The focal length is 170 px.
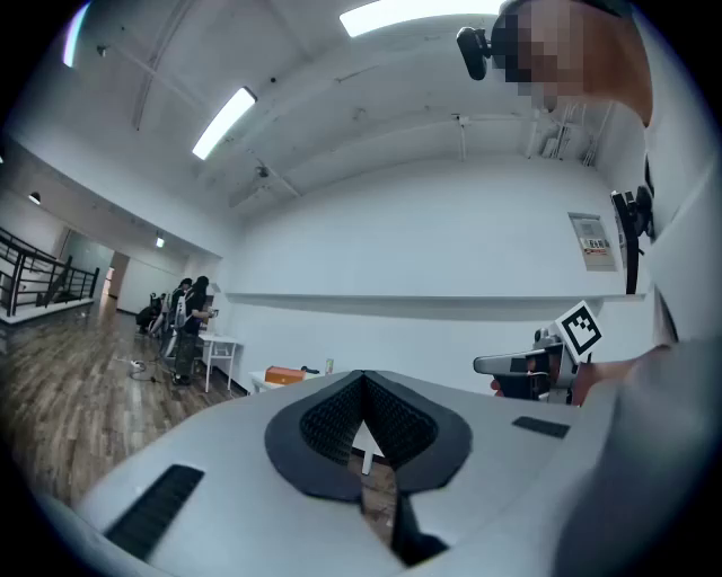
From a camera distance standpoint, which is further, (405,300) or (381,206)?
(381,206)

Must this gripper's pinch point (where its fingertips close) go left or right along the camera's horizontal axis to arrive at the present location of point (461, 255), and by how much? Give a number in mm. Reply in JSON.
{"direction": "right", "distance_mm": 772}

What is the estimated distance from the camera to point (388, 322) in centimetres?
148.2

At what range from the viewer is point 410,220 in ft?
4.944

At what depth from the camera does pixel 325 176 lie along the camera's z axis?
209.9 cm

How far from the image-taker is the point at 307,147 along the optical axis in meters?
1.803

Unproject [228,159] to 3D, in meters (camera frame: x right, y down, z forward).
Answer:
(-2.127, -2.050, 1.872)

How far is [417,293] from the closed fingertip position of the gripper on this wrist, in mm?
1248

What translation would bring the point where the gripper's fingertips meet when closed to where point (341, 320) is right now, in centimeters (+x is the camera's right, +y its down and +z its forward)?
(-22.9, 26.8, 157.6)

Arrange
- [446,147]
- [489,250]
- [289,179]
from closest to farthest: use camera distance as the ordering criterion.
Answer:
[489,250], [446,147], [289,179]

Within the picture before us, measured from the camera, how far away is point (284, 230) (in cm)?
232.8

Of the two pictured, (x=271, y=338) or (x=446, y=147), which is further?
(x=271, y=338)

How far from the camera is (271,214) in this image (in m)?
2.712

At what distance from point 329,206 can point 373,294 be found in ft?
4.506

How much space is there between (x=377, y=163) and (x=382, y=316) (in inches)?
72.31

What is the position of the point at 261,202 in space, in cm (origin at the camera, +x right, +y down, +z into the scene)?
(-187.9, -160.0, 266.5)

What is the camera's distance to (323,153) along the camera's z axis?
1.721 m

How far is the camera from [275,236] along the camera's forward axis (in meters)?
2.402

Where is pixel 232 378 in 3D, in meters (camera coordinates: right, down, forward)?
(-2.131, 1.466, 2.197)

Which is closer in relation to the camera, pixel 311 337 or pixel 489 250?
pixel 489 250

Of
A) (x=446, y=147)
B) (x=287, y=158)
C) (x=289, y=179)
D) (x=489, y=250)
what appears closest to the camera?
(x=489, y=250)

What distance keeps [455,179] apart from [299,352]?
248.6 cm

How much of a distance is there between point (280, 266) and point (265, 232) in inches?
39.02

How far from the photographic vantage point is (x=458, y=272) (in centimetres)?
120.1

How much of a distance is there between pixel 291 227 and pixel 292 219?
159 mm

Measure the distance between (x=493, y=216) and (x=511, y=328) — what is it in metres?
0.932

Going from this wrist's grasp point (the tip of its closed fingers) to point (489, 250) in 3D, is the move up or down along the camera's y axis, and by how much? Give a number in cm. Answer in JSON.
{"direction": "up", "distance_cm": 35.2}
